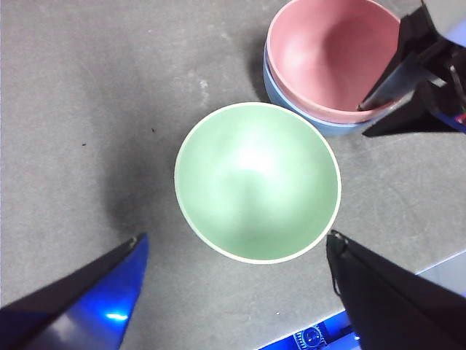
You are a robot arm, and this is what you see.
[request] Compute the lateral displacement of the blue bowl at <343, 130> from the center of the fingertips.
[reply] Right: 10.7 centimetres
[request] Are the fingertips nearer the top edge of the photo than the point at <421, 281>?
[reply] Yes
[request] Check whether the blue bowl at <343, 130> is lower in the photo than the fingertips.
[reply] No
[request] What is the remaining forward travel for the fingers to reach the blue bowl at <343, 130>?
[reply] 21.7 centimetres
